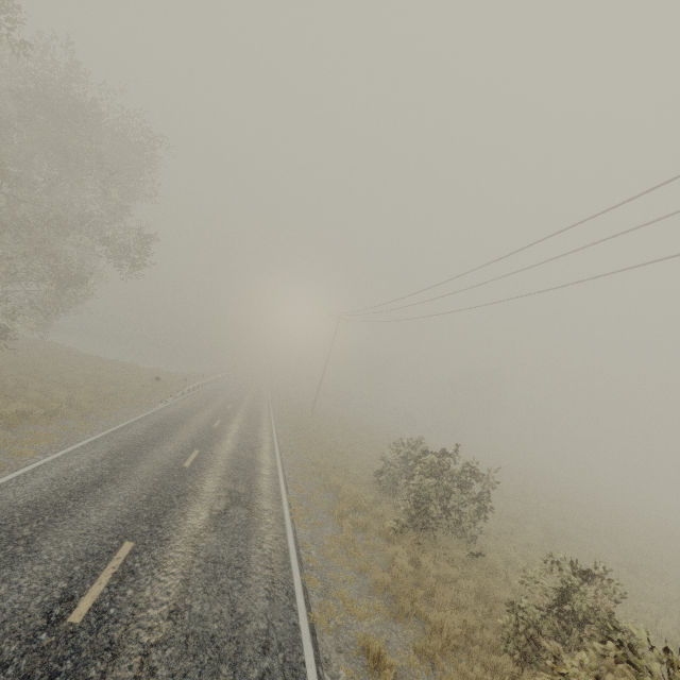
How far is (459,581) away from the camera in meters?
9.58

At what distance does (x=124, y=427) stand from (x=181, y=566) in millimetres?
10403

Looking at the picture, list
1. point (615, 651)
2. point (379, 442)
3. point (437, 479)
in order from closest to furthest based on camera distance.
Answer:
point (615, 651)
point (437, 479)
point (379, 442)

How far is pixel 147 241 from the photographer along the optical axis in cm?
2139

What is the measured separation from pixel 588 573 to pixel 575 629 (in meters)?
1.20

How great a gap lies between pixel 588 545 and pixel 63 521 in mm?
21572

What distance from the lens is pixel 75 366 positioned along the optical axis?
1055 inches

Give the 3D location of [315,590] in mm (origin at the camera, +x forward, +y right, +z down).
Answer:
(7566, -556, 5568)

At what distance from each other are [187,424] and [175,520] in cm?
1060

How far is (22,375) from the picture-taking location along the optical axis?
19.4 metres

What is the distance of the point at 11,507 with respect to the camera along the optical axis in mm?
7273

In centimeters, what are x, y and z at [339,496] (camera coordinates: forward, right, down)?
(1362, -2, 628)

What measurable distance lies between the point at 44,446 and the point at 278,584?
9.52 m

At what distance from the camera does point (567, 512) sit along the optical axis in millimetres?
22156

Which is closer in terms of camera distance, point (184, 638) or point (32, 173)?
point (184, 638)

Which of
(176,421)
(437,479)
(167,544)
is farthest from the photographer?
(176,421)

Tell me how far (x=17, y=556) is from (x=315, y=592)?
563 cm

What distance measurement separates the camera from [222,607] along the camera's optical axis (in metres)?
6.09

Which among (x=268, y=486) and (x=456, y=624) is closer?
(x=456, y=624)

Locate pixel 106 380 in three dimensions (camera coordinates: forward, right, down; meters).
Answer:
(24.59, -16.87, 2.96)

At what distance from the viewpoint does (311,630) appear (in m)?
6.31

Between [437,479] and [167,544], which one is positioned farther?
[437,479]

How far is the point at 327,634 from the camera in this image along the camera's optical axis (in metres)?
6.45
